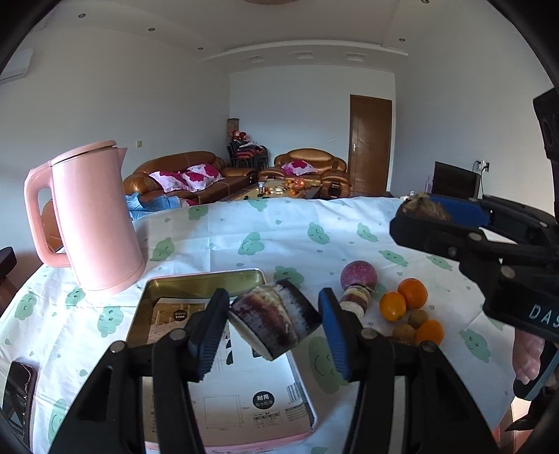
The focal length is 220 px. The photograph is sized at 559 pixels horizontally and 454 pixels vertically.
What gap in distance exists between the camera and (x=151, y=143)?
2.427m

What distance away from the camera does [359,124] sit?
3564 millimetres

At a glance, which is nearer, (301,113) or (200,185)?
(200,185)

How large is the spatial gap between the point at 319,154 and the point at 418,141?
1.843 metres

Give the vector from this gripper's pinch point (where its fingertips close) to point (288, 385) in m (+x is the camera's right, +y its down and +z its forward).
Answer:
(0.014, 0.099, 0.031)

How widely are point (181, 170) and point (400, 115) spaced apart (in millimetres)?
3861

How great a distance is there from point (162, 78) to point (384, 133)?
4.098 m

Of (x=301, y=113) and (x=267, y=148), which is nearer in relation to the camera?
(x=301, y=113)

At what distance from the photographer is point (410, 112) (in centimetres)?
243.7

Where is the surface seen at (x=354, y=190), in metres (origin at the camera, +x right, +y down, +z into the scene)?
(1.668, -1.004, 4.128)

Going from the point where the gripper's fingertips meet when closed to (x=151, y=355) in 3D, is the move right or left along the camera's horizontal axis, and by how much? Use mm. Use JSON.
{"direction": "left", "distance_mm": 48}

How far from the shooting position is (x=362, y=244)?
0.424 meters

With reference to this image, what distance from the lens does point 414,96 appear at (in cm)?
215.1

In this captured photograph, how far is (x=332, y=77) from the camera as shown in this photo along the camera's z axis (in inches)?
129.17

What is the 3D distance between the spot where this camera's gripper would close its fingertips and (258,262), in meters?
0.234

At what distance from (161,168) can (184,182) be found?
45.9 cm

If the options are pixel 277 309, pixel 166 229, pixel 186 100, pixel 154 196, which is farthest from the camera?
pixel 186 100

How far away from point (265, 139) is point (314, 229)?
428.0 cm

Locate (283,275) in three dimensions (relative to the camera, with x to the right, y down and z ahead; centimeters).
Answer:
(1.6, 5.6, 32.9)

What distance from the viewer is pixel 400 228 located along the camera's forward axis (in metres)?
0.099

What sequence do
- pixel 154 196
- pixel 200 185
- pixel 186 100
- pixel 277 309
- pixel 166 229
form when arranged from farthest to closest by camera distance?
pixel 186 100 → pixel 200 185 → pixel 154 196 → pixel 166 229 → pixel 277 309

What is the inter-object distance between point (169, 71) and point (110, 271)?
3.595m

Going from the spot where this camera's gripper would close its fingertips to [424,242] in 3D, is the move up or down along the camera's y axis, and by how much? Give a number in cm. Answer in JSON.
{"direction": "up", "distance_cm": 3.3}

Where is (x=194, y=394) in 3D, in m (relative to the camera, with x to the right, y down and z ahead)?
(-0.073, 0.142, 0.148)

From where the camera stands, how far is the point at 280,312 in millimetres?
97

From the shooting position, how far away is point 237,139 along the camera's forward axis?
156.77 inches

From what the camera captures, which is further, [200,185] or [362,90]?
[362,90]
